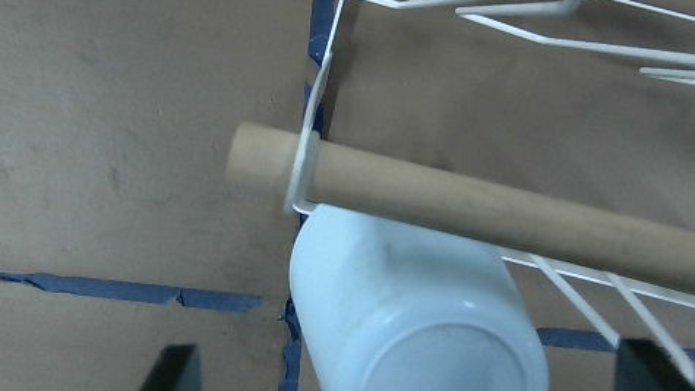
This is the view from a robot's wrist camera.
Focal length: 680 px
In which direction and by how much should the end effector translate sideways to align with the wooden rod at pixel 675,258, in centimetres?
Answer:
5.8 cm right, roughly.
